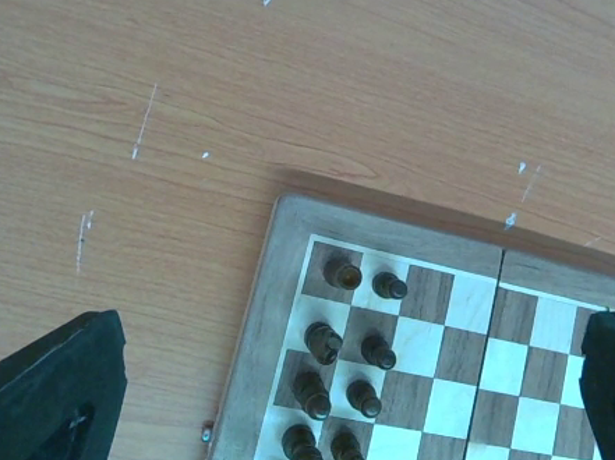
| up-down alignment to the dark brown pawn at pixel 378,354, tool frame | 15.6 centimeters down |
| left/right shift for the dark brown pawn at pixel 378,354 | 1.4 centimeters right |
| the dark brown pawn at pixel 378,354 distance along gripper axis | 15.2 centimeters |
